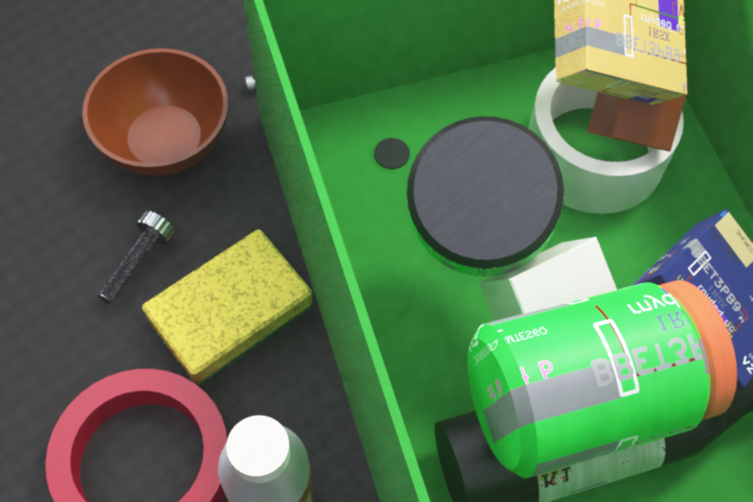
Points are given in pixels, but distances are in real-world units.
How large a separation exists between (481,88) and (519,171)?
0.200 metres

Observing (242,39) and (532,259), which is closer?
(532,259)

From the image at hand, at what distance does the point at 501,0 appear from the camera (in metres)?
0.694

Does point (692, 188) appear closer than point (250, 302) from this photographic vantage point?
No

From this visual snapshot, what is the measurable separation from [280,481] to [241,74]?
341 millimetres

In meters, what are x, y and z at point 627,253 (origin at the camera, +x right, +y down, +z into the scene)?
(0.165, 0.002, 0.684)

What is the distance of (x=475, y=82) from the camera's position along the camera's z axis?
29.40 inches

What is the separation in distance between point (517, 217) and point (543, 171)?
0.029 meters

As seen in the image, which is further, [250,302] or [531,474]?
[250,302]

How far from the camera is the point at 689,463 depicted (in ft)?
2.030

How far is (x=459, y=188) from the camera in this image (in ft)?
1.837

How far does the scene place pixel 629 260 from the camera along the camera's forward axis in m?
0.682

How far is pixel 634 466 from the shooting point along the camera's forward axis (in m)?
0.576

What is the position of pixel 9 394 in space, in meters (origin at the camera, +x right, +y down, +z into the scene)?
(-0.224, 0.088, 0.635)

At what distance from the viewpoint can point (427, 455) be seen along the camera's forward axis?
0.618 m

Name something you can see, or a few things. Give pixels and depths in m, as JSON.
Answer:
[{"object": "sponge", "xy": [228, 307], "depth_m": 0.638}, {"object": "bolt", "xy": [150, 234], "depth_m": 0.670}]

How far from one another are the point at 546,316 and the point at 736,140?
10.34 inches

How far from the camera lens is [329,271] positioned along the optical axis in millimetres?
547
